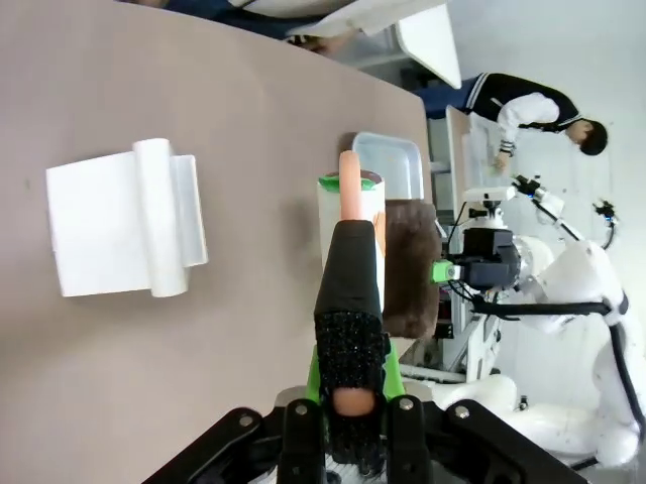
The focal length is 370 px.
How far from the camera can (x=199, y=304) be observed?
360mm

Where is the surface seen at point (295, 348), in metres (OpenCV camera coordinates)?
(-0.038, 0.138, 0.488)

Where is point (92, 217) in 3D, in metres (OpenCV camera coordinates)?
(-0.173, -0.023, 0.237)

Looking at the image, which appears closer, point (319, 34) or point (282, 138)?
point (282, 138)

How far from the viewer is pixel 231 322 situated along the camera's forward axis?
397 millimetres

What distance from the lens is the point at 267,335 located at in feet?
1.458

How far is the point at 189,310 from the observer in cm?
35.1

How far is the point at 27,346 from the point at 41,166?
5.62 inches

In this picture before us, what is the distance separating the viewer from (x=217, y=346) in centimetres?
37.9

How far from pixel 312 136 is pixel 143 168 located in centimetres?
32.5

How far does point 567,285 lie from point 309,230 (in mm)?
404

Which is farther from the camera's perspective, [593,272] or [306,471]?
[593,272]

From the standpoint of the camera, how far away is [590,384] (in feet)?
9.430

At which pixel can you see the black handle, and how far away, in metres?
(350, 304), 0.102 metres

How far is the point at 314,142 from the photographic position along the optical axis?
20.40 inches

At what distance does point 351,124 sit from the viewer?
604 millimetres

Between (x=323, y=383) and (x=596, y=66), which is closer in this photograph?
(x=323, y=383)

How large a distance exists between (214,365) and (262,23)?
18.22 inches
